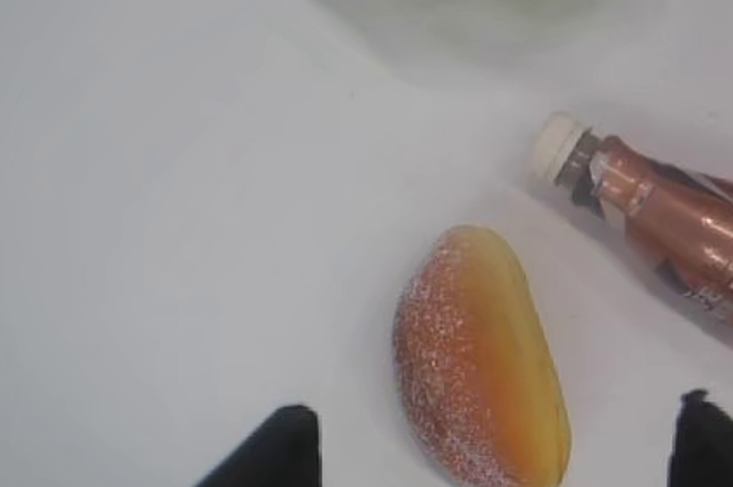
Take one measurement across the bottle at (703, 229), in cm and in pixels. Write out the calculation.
Real span: about 5.3 cm
Opposite edges: (670, 286), (731, 183)
Span in the image = sqrt((731 - 670)^2 + (286 - 183)^2) = 120 px
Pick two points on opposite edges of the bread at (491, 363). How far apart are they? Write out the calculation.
Real span: about 6.1 cm
Opposite edges: (401, 392), (547, 346)
Span in the image = sqrt((547 - 401)^2 + (392 - 346)^2) = 153 px
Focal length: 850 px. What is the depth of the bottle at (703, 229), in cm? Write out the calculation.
Distance from the camera = focal length * real span / span in the image = 850 * 5.3 / 120 = 37.5 cm
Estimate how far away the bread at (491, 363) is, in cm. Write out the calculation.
Distance from the camera = focal length * real span / span in the image = 850 * 6.1 / 153 = 33.9 cm
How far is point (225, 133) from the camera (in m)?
0.413
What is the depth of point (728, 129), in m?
0.450
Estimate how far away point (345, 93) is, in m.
0.428
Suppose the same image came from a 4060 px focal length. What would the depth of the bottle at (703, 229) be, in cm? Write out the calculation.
Distance from the camera = focal length * real span / span in the image = 4060 * 5.3 / 120 = 179.3 cm
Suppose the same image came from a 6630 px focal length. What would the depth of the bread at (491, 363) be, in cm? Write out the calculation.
Distance from the camera = focal length * real span / span in the image = 6630 * 6.1 / 153 = 264.3 cm
